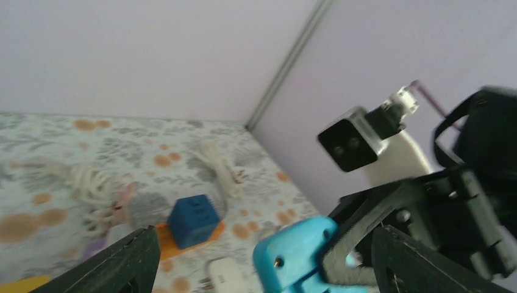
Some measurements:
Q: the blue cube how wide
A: Around 7.8cm across.
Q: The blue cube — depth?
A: I'd say 40.5cm.
